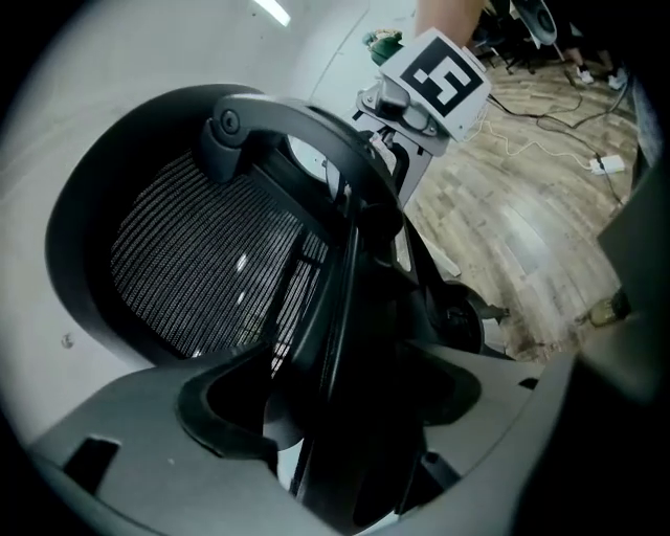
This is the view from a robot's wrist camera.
Query: Could you estimate how far the point at (425,179) is from the camera? Give it in feet. No need to be exact. Don't use digits.
Result: Seven feet.
